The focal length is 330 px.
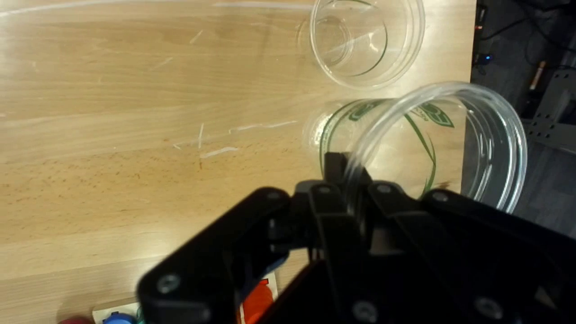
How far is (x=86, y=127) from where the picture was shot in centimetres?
34.4

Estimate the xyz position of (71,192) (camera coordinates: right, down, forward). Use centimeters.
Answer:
(-23.5, 3.2, 35.8)

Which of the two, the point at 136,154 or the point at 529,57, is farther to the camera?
the point at 529,57

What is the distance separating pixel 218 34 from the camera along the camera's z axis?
1.127 ft

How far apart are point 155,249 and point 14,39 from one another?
0.828ft

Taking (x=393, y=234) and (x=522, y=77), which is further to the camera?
(x=522, y=77)

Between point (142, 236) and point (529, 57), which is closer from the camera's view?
point (142, 236)

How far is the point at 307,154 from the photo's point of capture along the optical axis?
1.284ft

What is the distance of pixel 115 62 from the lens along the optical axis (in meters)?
0.334

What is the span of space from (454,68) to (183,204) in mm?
359

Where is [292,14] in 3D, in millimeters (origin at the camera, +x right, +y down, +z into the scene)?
(4, -158, 350)

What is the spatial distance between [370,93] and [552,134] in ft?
4.516

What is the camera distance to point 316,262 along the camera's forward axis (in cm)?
9.2

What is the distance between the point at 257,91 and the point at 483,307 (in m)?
0.325

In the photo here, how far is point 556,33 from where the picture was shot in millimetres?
1336

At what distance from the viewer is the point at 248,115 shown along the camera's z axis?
37.0 cm

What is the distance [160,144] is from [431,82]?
32.1 centimetres

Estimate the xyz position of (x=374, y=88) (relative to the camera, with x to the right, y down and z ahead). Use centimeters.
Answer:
(9.9, -8.7, 38.5)

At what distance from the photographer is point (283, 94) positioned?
370 millimetres

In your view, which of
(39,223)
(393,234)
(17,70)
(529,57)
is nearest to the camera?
(393,234)

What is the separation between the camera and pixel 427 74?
391mm

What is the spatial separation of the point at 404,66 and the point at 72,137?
1.218 feet

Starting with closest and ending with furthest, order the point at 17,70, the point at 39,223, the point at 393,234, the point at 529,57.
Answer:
the point at 393,234
the point at 17,70
the point at 39,223
the point at 529,57
